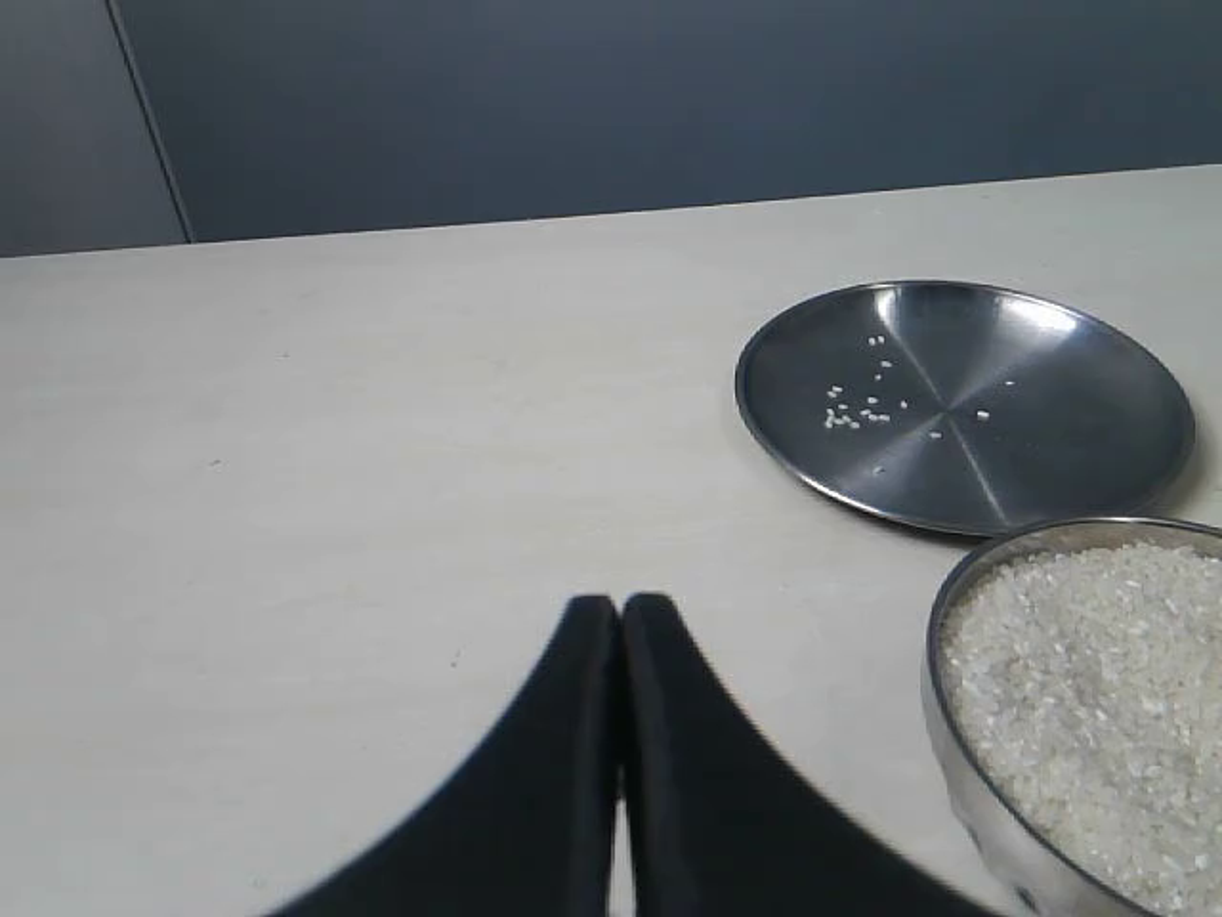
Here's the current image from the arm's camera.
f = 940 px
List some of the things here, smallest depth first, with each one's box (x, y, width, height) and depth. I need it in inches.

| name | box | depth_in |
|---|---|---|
| metal bowl | [922, 518, 300, 399] | 8.7 |
| white rice | [941, 544, 281, 373] | 10.3 |
| dark round plate | [735, 281, 460, 254] | 17.9 |

